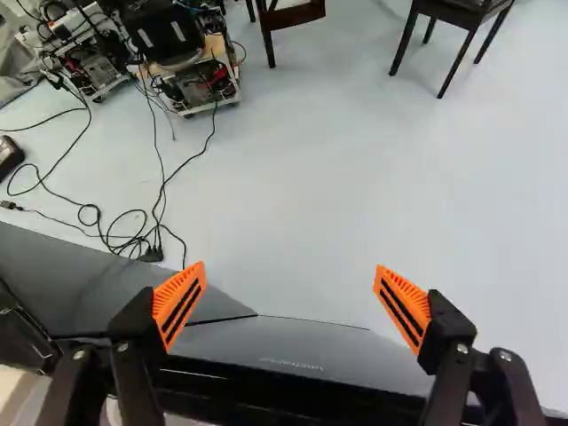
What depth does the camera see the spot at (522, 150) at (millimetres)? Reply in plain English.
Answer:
1077 mm or so.
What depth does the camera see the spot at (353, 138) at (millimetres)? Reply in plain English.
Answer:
1247 mm or so.
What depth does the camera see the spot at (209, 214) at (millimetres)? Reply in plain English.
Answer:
1177 mm or so.
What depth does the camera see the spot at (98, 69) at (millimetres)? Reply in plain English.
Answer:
1548 mm or so.
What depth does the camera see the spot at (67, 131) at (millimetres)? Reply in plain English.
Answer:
1620 mm or so.
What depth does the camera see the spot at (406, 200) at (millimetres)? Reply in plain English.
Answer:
1060 mm or so.
